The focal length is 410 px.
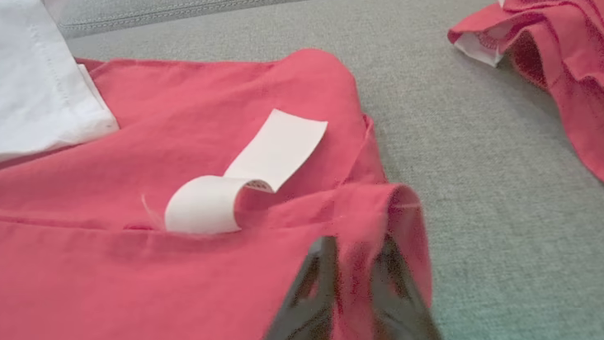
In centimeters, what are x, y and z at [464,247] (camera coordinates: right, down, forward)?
(5.4, 2.5, 12.9)

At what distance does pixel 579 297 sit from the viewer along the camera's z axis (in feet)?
0.362

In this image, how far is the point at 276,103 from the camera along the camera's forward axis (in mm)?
170

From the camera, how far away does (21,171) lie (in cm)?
16.9

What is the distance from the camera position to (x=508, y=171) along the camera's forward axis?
150mm

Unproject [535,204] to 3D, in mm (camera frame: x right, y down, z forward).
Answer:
(84, 12, 137)

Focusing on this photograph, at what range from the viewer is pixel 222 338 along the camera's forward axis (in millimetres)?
107

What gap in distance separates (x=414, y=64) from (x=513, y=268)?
0.431 ft

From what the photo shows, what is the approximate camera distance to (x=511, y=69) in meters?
0.202

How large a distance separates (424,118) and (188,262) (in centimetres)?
11.7

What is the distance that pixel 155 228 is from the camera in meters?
0.139

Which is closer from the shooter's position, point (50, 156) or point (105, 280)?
point (105, 280)

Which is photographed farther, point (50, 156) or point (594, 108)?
point (50, 156)

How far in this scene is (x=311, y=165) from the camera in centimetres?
13.9

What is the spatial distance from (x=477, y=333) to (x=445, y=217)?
0.043 metres

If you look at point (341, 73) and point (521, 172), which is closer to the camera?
point (521, 172)

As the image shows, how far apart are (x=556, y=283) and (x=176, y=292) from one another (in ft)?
0.380

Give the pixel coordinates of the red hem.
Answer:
(397, 215)
